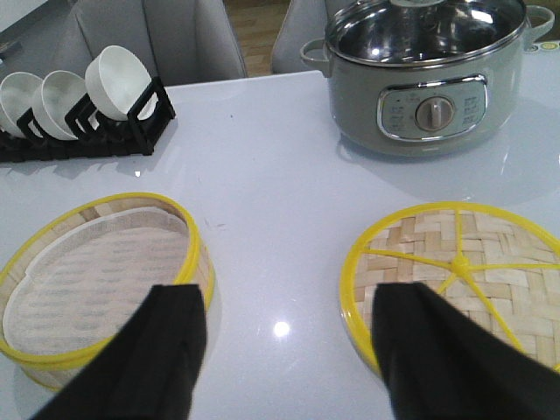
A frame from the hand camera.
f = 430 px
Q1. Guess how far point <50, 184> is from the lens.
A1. 0.70 meters

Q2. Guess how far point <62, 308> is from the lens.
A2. 0.46 meters

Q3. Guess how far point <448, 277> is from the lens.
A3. 0.39 meters

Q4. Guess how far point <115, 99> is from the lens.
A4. 0.68 meters

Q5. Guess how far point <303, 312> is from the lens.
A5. 0.44 meters

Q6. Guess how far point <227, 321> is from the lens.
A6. 0.44 meters

